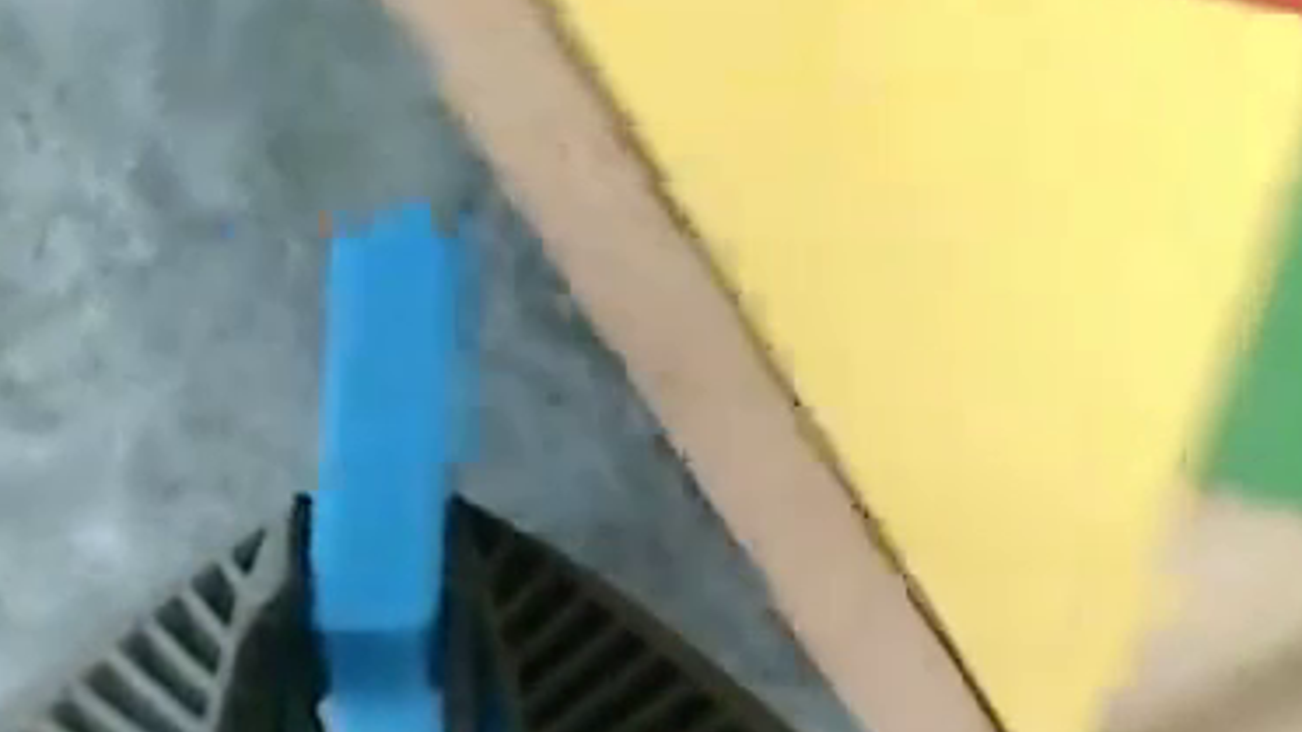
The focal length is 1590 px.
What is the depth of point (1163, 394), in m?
0.12
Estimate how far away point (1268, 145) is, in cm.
11.2
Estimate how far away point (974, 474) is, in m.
0.12
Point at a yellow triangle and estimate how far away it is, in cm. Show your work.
Pixel: (985, 183)
Edge pixels: (756, 327), (1260, 11)
Apparent span = sqrt((1260 - 756)^2 + (327 - 11)^2) = 595 px
True span ≈ 4.0 cm
Distance = focal length * true span / apparent span = 1590 * 4.0 / 595 = 10.7 cm
